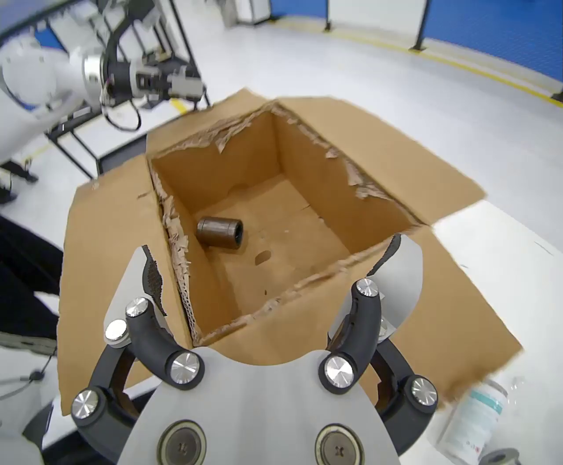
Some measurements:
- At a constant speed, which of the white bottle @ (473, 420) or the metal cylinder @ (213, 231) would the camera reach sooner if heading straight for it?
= the white bottle
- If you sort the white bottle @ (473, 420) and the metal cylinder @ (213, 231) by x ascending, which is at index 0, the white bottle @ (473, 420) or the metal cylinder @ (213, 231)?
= the metal cylinder
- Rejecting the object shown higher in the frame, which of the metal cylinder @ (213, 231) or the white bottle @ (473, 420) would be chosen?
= the white bottle
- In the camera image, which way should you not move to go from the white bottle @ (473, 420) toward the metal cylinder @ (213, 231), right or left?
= right
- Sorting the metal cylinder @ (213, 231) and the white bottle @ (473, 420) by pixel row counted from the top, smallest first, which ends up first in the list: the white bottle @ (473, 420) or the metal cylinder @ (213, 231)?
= the metal cylinder
